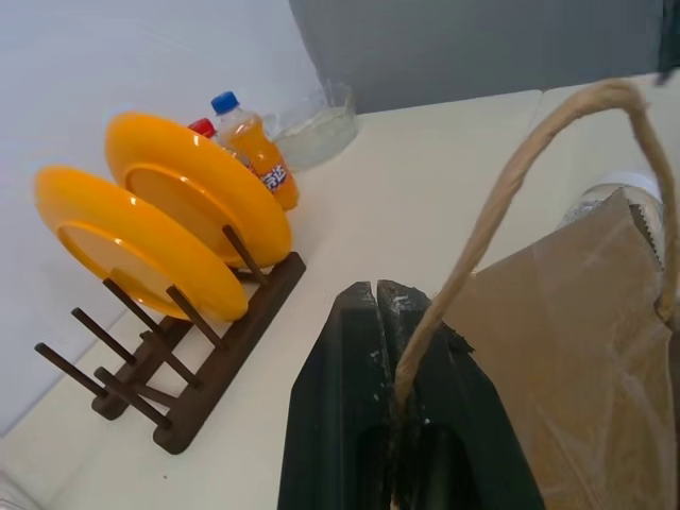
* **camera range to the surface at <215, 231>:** 356 millimeters
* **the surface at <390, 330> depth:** 70 millimeters
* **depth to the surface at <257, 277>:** 388 millimeters
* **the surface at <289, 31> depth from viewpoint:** 685 millimeters
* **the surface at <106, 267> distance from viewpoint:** 353 millimeters
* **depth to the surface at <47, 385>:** 441 millimeters
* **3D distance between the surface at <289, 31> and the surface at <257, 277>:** 491 millimeters
